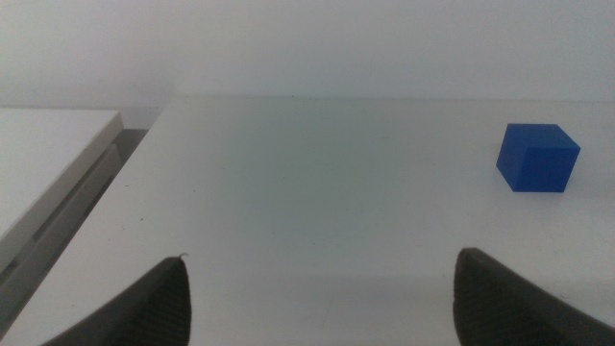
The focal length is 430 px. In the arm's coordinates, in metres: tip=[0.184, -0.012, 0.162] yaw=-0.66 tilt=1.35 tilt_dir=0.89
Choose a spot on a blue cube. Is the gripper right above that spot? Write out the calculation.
Blue cube: pixel (536, 158)
Where the gripper would land: below the image
Offset right in the image ≈ 0.217 m
Offset up in the image ≈ 0.260 m
Image right, in the arm's axes = (cos(yaw), sin(yaw)) = (cos(-0.66), sin(-0.66)) = (0.790, -0.613)
Image up, in the arm's axes = (-sin(yaw), cos(yaw)) = (0.613, 0.790)
Move = offset right × image right + offset up × image up = 0.217 × (0.790, -0.613) + 0.260 × (0.613, 0.790) = (0.331, 0.072) m
Goal = tip + move = (0.184, -0.012) + (0.331, 0.072) = (0.515, 0.060) m
Length of the move = √(0.331² + 0.072²) = 0.339 m
Lined up (within 0.02 m)? 0.339 ≥ 0.02, so no
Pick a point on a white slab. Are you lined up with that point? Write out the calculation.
White slab: pixel (48, 164)
Where the gripper would land: below the image
Offset right in the image ≈ -0.262 m
Offset up in the image ≈ 0.305 m
Image right, in the arm's axes = (cos(yaw), sin(yaw)) = (cos(-0.66), sin(-0.66)) = (0.790, -0.613)
Image up, in the arm's axes = (-sin(yaw), cos(yaw)) = (0.613, 0.790)
Move = offset right × image right + offset up × image up = -0.262 × (0.790, -0.613) + 0.305 × (0.613, 0.790) = (-0.020, 0.402) m
Goal = tip + move = (0.184, -0.012) + (-0.020, 0.402) = (0.164, 0.390) m
Length of the move = √((-0.020)² + 0.402²) = 0.402 m
Lined up (within 0.02 m)? 0.402 ≥ 0.02, so no
